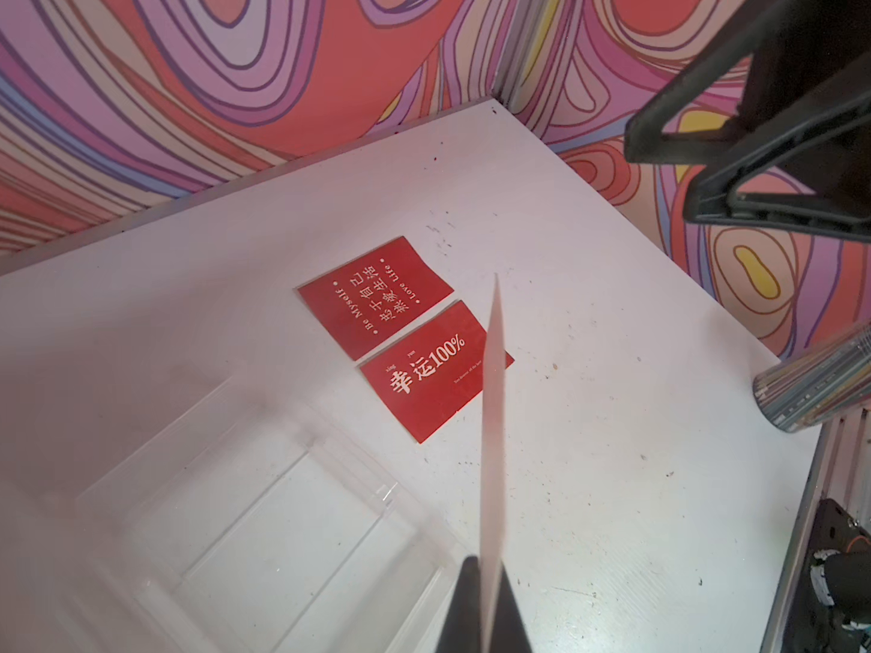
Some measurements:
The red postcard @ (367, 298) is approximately 95 mm in width.
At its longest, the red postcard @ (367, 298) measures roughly 140 mm.
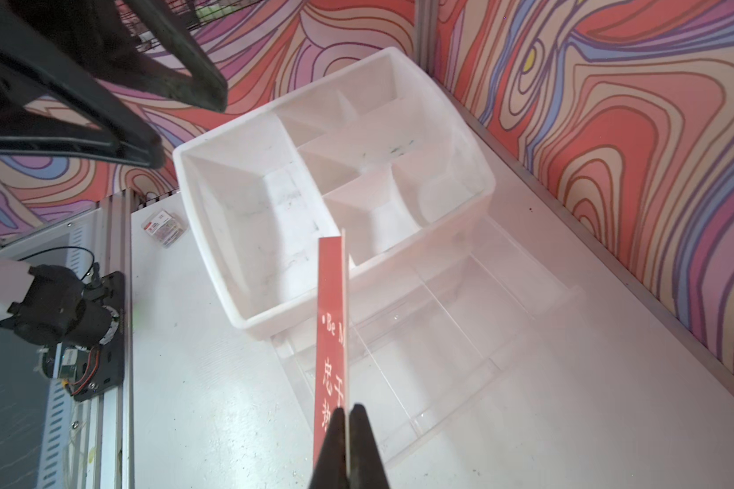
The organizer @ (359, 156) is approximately 241 mm in width.
